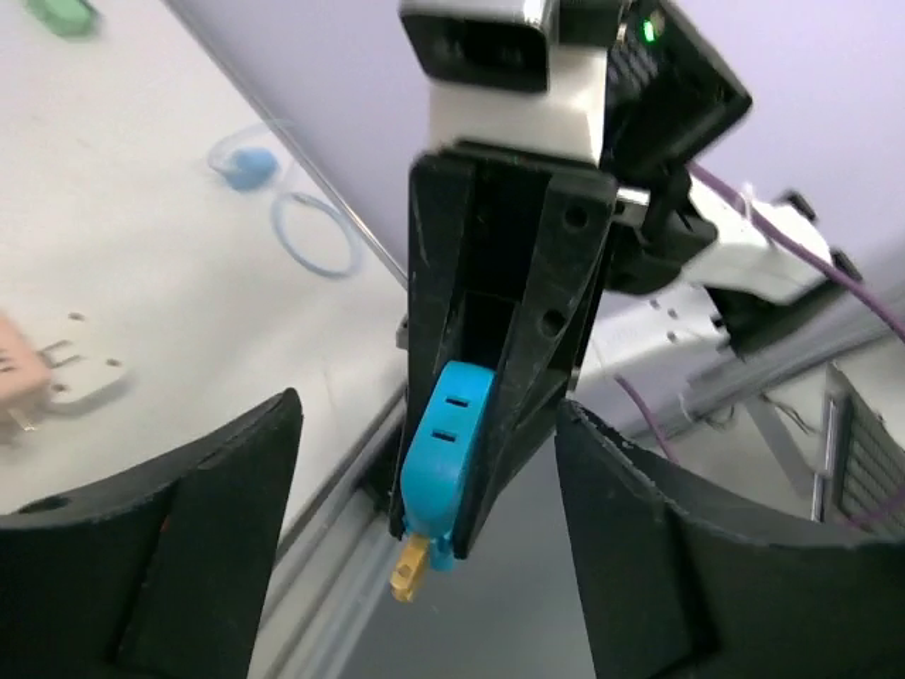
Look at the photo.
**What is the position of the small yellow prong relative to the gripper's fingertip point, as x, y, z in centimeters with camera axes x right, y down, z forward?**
(-0.6, 5.3, 2.5)

